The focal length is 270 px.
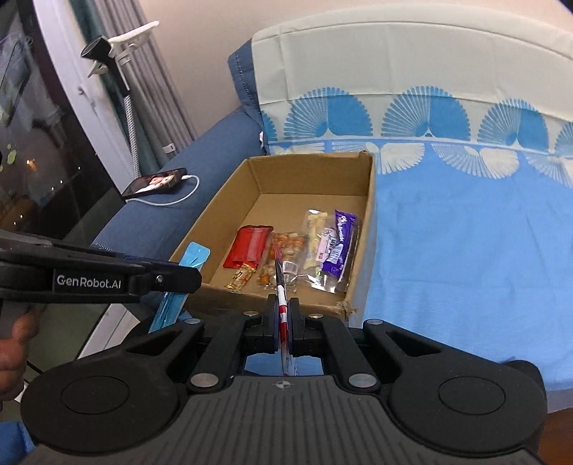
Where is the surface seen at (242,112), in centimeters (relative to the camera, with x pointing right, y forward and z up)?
(-14.1, 81.9, 42.6)

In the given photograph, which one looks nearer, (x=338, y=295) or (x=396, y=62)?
(x=338, y=295)

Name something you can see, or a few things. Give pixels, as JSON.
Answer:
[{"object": "thin red packet", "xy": [283, 308]}]

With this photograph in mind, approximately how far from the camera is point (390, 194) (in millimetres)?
574

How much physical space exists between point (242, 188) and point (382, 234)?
0.311 metres

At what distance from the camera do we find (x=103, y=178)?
105.7cm

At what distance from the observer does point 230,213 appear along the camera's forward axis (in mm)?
544

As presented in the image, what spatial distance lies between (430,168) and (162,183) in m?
0.643

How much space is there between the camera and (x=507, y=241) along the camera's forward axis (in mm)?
382

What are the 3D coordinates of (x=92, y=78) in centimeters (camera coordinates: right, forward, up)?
(-84.3, 78.3, 70.9)

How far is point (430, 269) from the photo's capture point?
0.407m

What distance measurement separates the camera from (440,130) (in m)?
0.633

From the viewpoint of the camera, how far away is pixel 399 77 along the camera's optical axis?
592mm

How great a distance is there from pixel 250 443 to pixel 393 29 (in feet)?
2.717

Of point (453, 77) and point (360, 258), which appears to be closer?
point (360, 258)

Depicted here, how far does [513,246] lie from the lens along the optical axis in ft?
1.211

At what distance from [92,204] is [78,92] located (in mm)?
566

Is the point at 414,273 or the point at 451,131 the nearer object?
the point at 414,273
